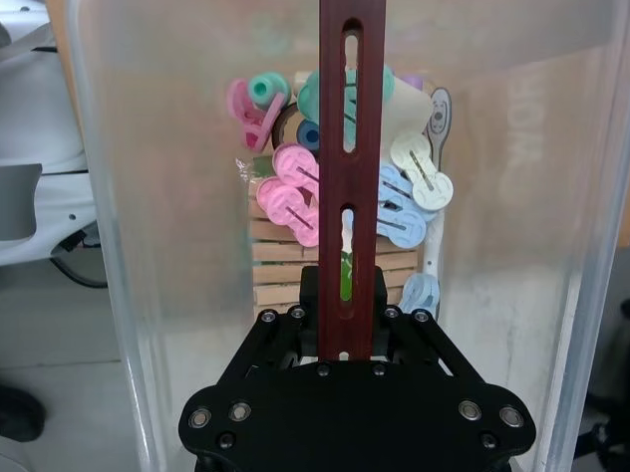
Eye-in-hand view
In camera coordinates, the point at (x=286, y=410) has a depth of 11 centimeters.
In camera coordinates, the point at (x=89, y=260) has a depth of 95 centimeters.
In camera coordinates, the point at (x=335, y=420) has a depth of 11 centimeters.
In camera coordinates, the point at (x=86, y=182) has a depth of 56 centimeters.
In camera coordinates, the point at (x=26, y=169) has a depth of 41 centimeters.
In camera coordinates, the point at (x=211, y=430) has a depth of 11 centimeters.
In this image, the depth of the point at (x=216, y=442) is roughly 10 centimeters.
